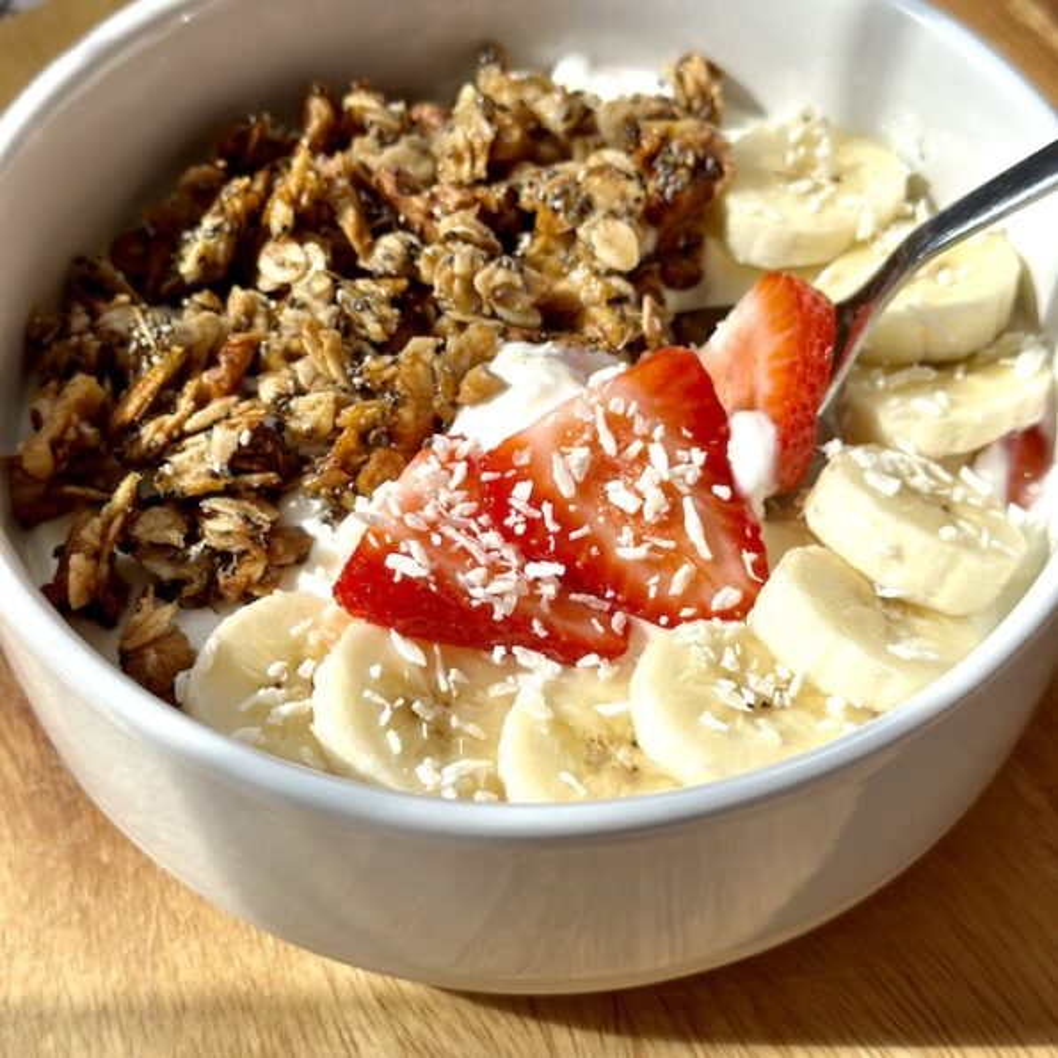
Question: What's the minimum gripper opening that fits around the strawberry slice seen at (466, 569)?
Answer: around 0.9 inches

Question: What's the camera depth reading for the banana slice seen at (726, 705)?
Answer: around 12.1 inches

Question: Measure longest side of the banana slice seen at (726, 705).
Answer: around 1.1 inches

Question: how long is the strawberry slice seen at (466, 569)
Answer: around 1.4 inches

